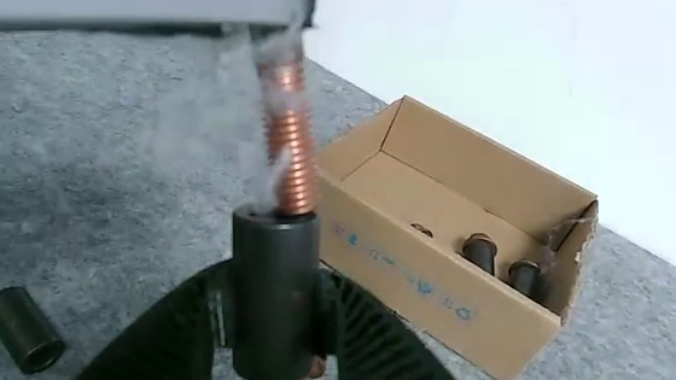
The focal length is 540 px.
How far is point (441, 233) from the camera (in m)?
0.363
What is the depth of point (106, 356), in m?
0.091
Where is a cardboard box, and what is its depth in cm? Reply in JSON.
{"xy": [411, 272], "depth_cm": 27.8}
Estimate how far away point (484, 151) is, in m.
0.385
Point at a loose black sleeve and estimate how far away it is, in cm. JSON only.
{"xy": [25, 331], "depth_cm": 21.3}
